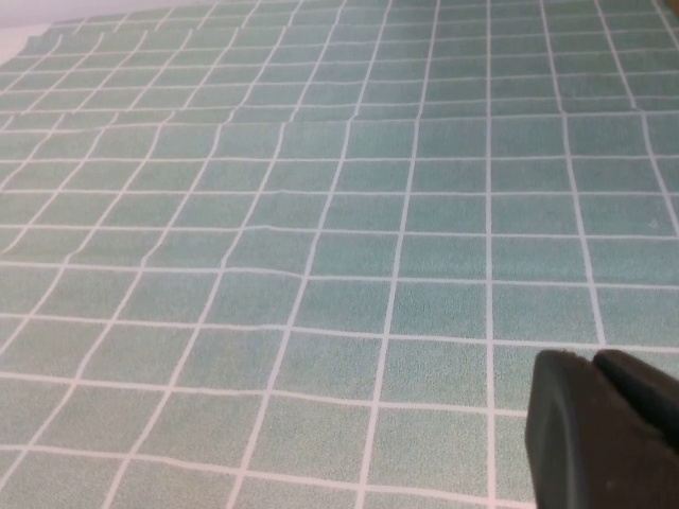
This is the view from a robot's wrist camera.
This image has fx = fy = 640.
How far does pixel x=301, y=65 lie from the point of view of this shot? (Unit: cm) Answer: ~55.1 centimeters
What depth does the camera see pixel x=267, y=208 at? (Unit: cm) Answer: ~39.2 centimeters
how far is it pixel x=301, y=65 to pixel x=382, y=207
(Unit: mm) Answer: ~230 millimeters
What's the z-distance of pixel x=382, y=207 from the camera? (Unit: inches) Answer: ~14.7 inches
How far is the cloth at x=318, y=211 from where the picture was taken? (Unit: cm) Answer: ~38.1 centimeters
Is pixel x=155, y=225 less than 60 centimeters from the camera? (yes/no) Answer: Yes
